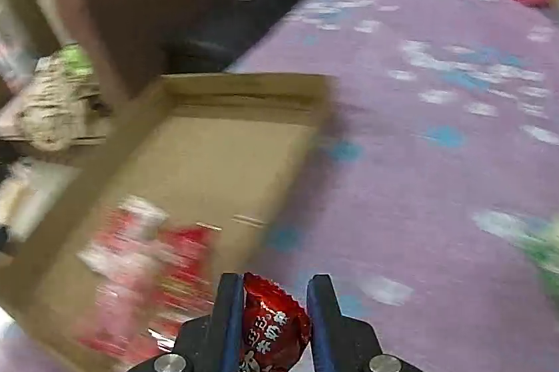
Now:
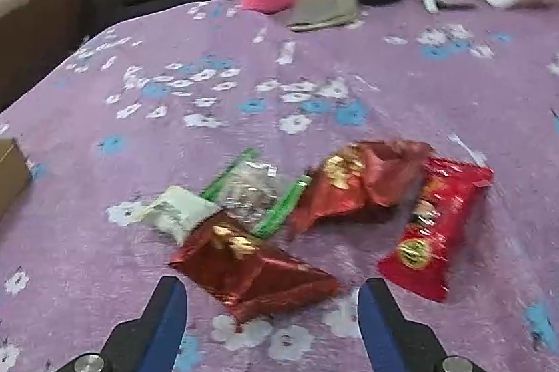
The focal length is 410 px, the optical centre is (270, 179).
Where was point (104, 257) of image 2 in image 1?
[493, 272]
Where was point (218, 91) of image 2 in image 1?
[533, 98]
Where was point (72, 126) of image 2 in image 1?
[366, 100]
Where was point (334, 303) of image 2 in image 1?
out of view
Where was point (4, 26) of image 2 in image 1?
out of view
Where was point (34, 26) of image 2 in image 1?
out of view
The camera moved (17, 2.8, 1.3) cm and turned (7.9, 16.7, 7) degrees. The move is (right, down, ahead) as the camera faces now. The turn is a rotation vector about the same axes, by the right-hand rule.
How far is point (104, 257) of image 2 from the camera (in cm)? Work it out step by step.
Same point in image 1: (493, 272)
Lens distortion: too large to triangulate
Depth ≈ 22.0 cm
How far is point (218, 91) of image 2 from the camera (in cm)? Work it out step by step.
Same point in image 1: (533, 98)
Lens distortion: too large to triangulate
Depth ≈ 34.4 cm
